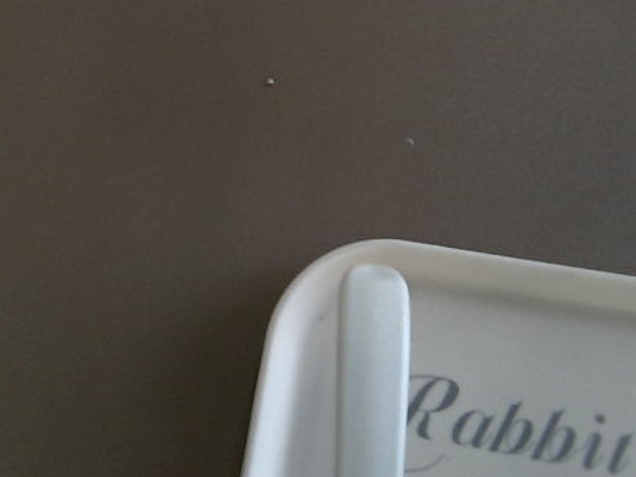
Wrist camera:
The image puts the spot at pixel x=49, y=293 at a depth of 8.3 inches.
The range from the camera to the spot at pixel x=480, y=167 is 8.5 inches.
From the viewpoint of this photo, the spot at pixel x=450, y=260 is 7.7 inches away.
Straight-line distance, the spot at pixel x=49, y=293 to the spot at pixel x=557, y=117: 6.8 inches.
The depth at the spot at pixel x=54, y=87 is 9.1 inches.
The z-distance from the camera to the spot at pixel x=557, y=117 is 8.6 inches.
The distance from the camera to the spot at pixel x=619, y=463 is 7.4 inches.
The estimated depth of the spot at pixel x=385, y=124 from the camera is 8.7 inches.
